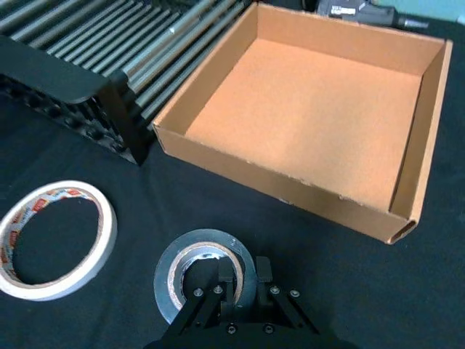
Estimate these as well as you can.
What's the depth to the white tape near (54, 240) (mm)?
I'd say 224 millimetres.
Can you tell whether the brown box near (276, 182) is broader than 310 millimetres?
no
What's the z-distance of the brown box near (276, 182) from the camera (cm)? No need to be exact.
It's about 21 centimetres away.
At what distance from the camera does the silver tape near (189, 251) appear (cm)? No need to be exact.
About 19 centimetres.
